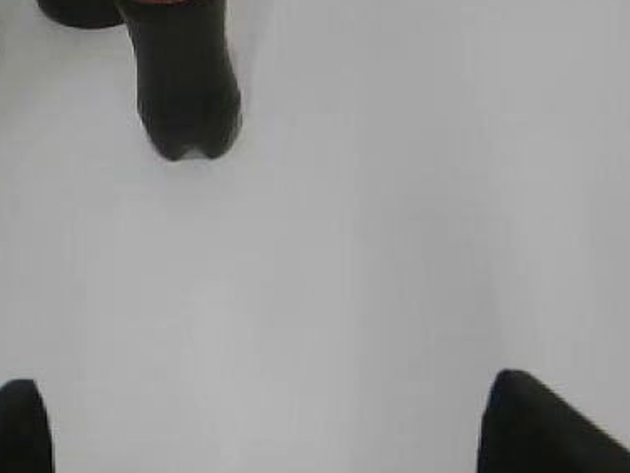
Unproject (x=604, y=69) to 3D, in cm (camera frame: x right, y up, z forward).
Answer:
(18.3, 10.6, 53.8)

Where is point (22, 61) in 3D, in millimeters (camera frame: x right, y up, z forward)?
(-200, 120, 560)

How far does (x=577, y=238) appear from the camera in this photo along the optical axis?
449 mm

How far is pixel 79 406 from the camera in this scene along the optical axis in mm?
389

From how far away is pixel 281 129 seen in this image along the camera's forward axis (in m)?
0.512

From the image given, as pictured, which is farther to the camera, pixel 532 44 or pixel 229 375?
pixel 532 44

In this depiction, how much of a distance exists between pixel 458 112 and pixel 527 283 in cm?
13.4

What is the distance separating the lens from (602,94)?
1.716 ft

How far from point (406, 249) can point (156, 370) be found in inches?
5.85

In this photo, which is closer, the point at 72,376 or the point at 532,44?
the point at 72,376

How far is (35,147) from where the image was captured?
1.658 ft

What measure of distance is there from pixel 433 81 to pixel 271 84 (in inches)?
4.12

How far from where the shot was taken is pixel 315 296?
1.406ft

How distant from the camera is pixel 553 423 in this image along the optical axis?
0.100 m

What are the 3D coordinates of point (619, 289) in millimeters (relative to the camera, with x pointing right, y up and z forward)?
(155, -28, 427)

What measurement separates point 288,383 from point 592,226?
0.190 meters

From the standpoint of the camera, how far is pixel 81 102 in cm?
53.1

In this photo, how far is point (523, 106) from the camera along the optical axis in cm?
51.9

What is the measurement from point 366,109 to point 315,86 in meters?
0.040

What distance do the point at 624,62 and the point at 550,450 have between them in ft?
1.634
